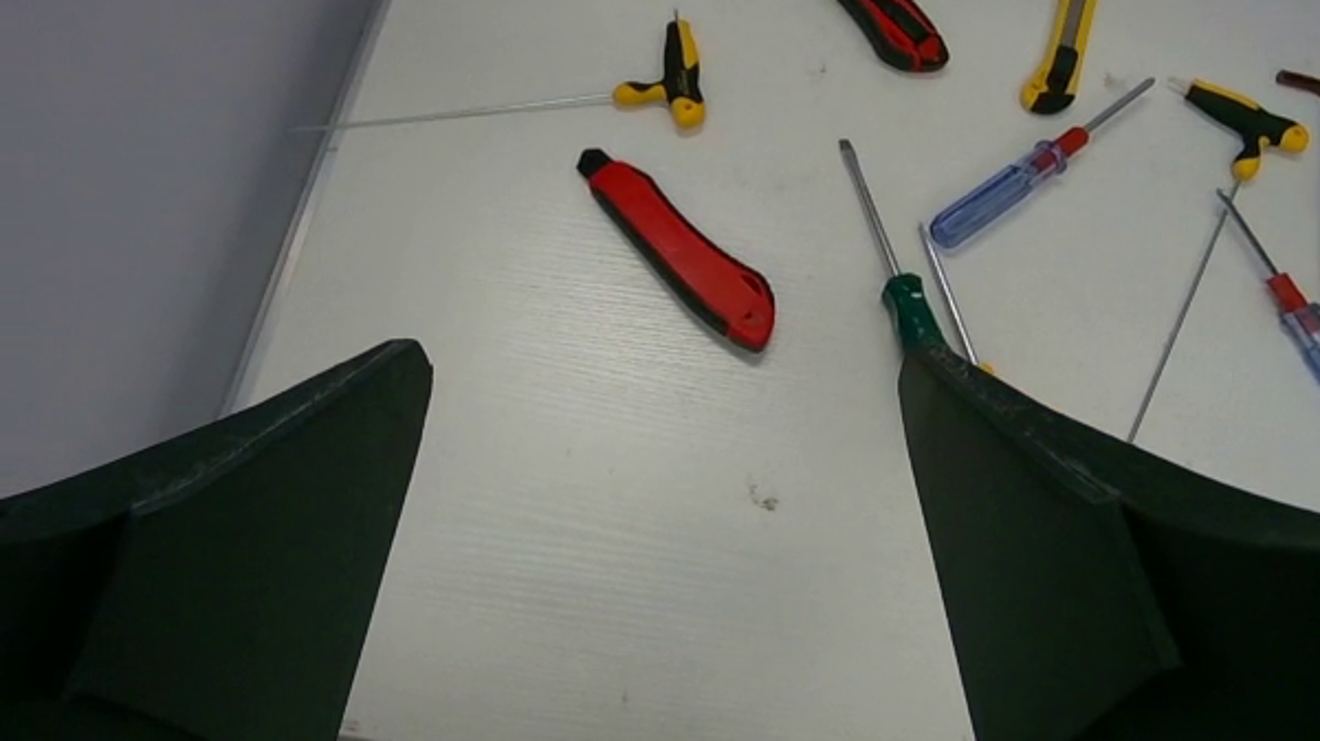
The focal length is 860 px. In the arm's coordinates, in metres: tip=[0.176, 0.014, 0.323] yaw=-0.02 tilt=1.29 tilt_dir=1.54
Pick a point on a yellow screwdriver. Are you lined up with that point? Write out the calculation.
Yellow screwdriver: at (676, 89)
Where the gripper would land if it went straight down: (661, 537)
Error right in the picture ≈ 0.003 m
Error up in the picture ≈ 0.261 m
Picture right, in the arm's axes = (cos(yaw), sin(yaw)) = (cos(-0.02), sin(-0.02)) = (1.000, -0.020)
Picture up, in the arm's axes = (-sin(yaw), cos(yaw)) = (0.020, 1.000)
Move = error right × picture right + error up × picture up = 0.003 × (1.000, -0.020) + 0.261 × (0.020, 1.000) = (0.008, 0.261) m
New position = tip + move = (0.176, 0.014) + (0.008, 0.261) = (0.184, 0.275) m
Distance to move = √(0.008² + 0.261²) = 0.261 m
Lined up (within 0.02 m)? 0.261 ≥ 0.02, so no
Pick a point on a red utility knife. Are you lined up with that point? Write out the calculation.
Red utility knife: at (716, 286)
Where the gripper would land if it went straight down: (661, 537)
Error right in the picture ≈ 0.026 m
Error up in the picture ≈ 0.130 m
Picture right, in the arm's axes = (cos(yaw), sin(yaw)) = (cos(-0.02), sin(-0.02)) = (1.000, -0.020)
Picture up, in the arm's axes = (-sin(yaw), cos(yaw)) = (0.020, 1.000)
Move = error right × picture right + error up × picture up = 0.026 × (1.000, -0.020) + 0.130 × (0.020, 1.000) = (0.029, 0.129) m
New position = tip + move = (0.176, 0.014) + (0.029, 0.129) = (0.205, 0.143) m
Distance to move = √(0.029² + 0.129²) = 0.132 m
Lined up (within 0.02 m)? 0.132 ≥ 0.02, so no
